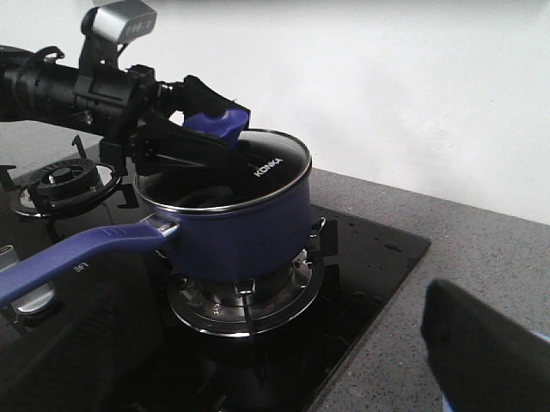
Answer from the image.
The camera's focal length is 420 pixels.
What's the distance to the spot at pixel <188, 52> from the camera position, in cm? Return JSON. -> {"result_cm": 78.5}
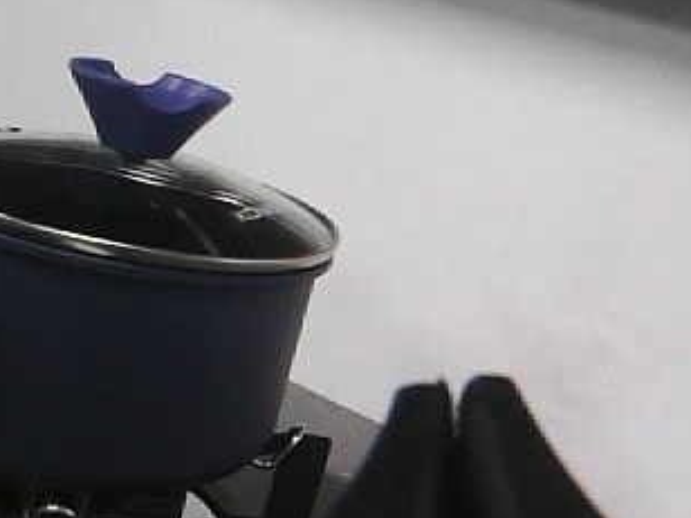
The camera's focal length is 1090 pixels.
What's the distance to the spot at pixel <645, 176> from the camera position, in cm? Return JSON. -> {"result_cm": 58.6}
